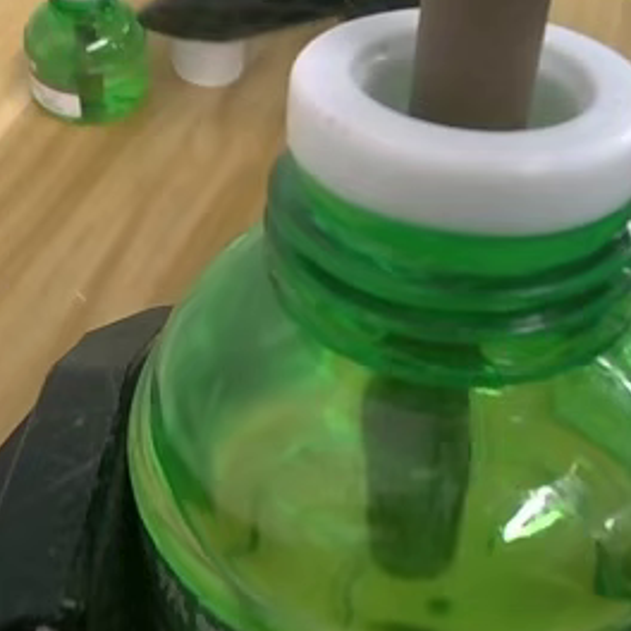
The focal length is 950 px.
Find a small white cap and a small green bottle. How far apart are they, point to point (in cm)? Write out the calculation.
Small white cap: pixel (211, 65), depth ≈ 37.3 cm
Small green bottle: pixel (84, 37), depth ≈ 33.9 cm
Difference across the image ≈ 4.2 cm
Depth difference = 37.3 - 33.9 = 3.4 cm
Total distance = sqrt(difference across the image^2 + depth difference^2) = sqrt(4.2^2 + 3.4^2) = 5.4 cm
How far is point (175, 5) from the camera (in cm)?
34.0
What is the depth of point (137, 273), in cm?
31.8
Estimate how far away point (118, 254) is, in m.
0.323
